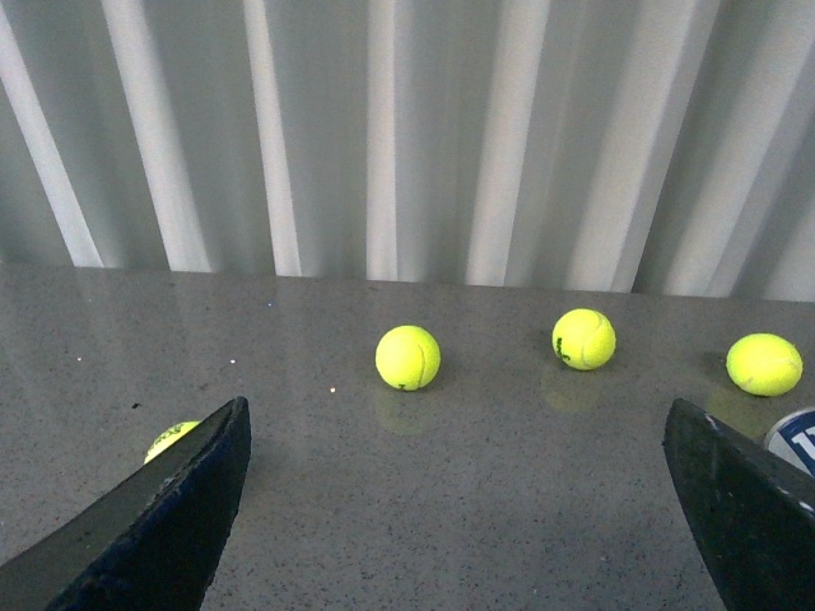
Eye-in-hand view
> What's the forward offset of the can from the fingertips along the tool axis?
19.5 cm.
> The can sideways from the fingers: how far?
Right: 26.7 cm.
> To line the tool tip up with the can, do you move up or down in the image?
Down.
